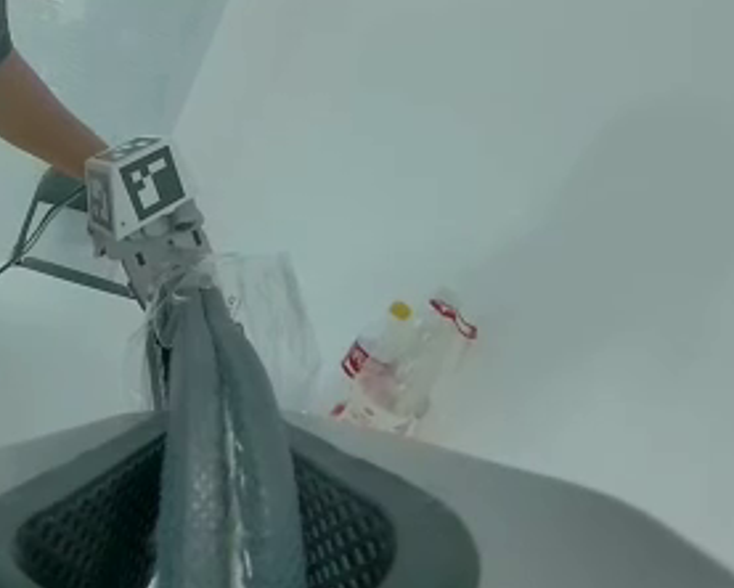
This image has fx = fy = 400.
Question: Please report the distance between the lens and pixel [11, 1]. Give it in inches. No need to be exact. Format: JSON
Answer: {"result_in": 27}

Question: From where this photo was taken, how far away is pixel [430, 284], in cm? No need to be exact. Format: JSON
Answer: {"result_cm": 59}

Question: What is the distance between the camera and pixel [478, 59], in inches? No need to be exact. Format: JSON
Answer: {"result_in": 22}

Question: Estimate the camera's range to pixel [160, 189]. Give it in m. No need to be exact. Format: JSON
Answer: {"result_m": 0.30}

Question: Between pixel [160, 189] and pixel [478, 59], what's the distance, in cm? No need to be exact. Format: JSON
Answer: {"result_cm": 52}

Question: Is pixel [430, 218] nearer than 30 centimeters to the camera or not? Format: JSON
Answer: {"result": false}

